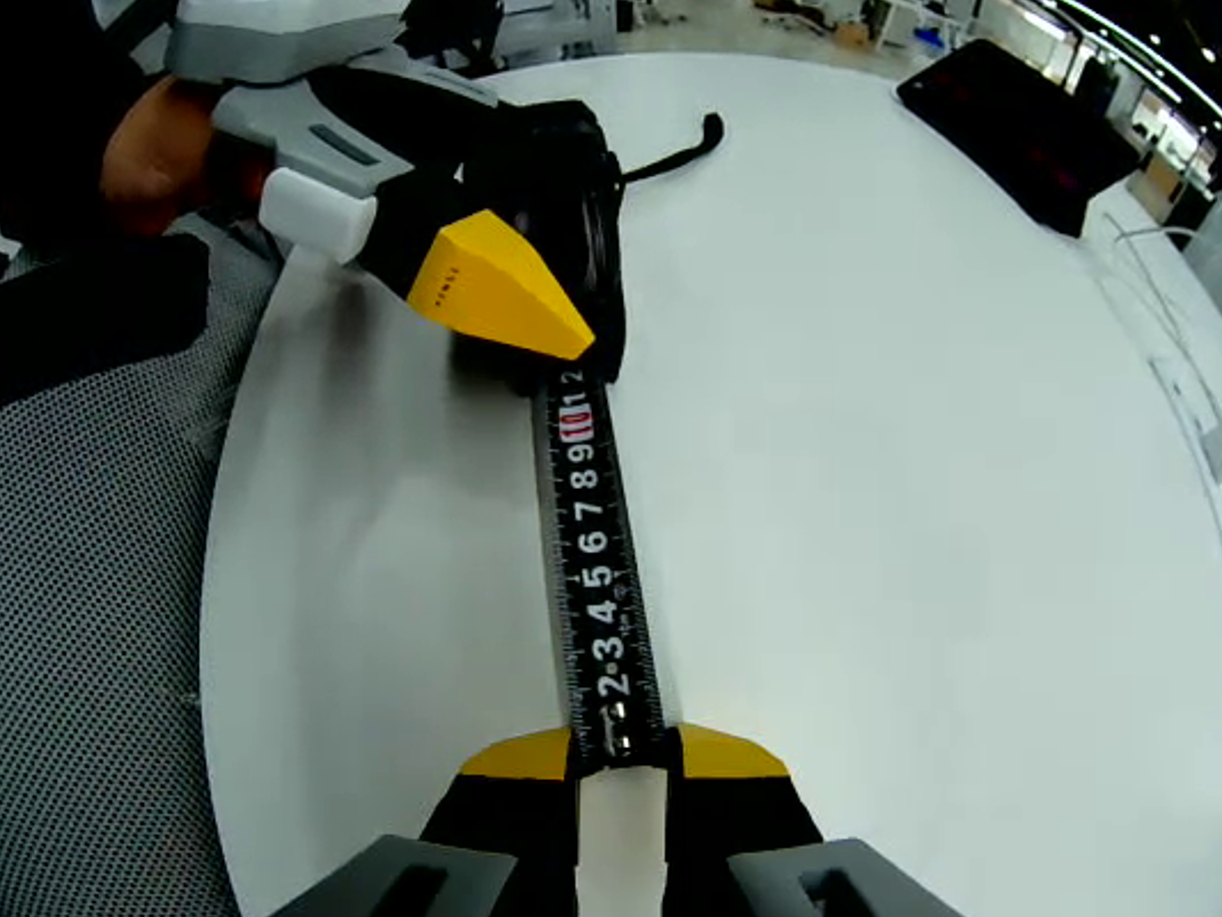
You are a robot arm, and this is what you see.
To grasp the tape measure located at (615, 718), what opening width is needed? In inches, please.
The width across the tape measure located at (615, 718) works out to 0.9 in.
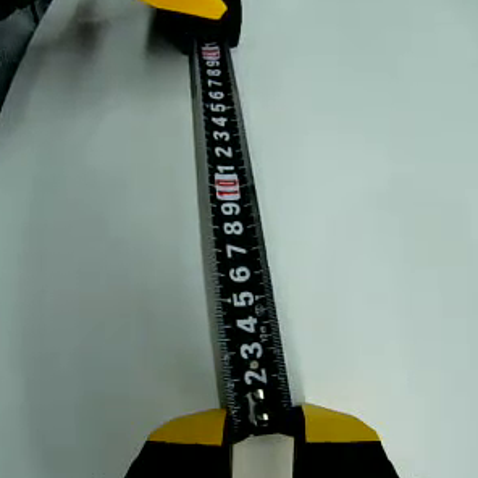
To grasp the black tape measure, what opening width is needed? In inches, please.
The width across the black tape measure works out to 0.9 in.
